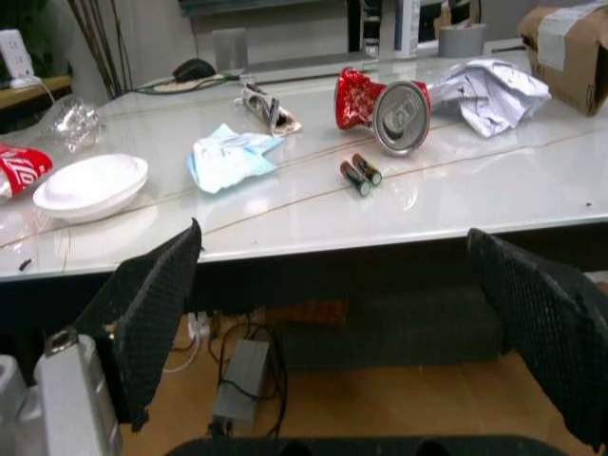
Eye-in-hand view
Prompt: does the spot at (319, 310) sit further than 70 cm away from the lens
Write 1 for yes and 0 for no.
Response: 1

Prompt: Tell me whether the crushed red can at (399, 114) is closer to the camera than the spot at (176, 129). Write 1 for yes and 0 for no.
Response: 1

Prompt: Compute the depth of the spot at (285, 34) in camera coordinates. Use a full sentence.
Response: The camera sees the spot at (285, 34) at a depth of 238.4 cm.

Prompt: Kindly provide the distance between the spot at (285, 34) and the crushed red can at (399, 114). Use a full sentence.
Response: The crushed red can at (399, 114) lies at a distance from the spot at (285, 34) of about 232.7 cm.

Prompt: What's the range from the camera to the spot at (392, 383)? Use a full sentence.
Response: Relative to the camera, the spot at (392, 383) sits at a depth of 105.5 cm.

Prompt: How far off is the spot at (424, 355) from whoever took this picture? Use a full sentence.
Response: The distance from the camera to the spot at (424, 355) comes out to 108.1 cm.

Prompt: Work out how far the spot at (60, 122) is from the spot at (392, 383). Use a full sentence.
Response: The distance from the spot at (60, 122) to the spot at (392, 383) is 104.4 cm.

